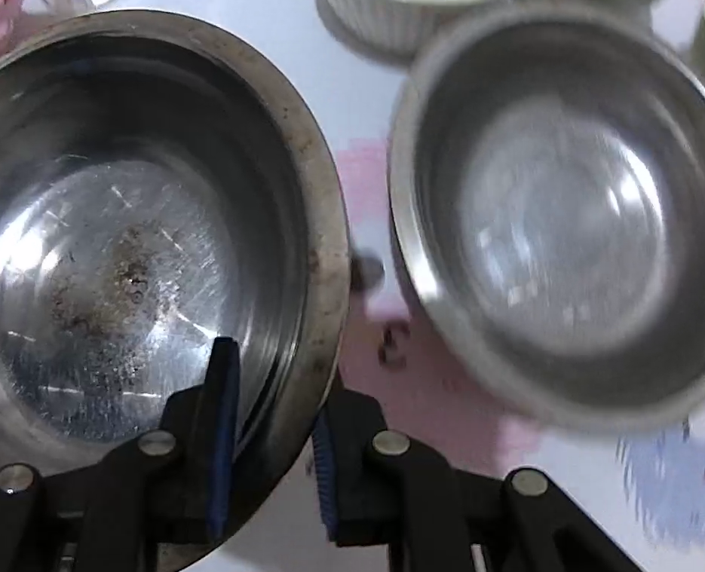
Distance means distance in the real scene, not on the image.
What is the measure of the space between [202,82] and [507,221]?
0.144 metres

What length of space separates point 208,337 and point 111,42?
102 mm

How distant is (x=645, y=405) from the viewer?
142mm

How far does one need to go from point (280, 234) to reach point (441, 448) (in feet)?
0.385

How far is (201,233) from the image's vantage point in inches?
5.88

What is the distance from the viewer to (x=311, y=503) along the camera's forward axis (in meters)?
0.180

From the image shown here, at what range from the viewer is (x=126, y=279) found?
0.149 meters

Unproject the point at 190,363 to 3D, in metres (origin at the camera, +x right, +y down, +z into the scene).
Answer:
(-0.052, 0.026, 0.144)

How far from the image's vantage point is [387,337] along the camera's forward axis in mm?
193

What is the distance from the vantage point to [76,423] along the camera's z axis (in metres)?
0.140

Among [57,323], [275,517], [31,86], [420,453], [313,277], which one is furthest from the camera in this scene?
[275,517]

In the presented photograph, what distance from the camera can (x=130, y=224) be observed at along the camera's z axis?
15.1 centimetres

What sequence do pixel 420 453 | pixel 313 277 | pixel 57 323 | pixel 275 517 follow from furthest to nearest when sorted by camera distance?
pixel 275 517 → pixel 57 323 → pixel 313 277 → pixel 420 453

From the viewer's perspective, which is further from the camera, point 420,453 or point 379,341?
point 379,341

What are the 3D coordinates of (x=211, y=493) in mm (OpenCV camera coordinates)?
(-22, 35, 69)

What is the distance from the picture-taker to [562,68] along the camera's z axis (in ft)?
0.613

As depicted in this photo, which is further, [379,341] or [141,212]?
[379,341]

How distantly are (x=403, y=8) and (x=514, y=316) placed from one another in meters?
0.139

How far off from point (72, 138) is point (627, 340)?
0.251 m

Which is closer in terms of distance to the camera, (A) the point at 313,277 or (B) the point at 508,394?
(A) the point at 313,277

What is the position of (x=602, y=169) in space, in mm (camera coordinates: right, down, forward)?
(129, -54, 205)

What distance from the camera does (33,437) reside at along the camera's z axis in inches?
5.33

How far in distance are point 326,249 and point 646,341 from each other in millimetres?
168
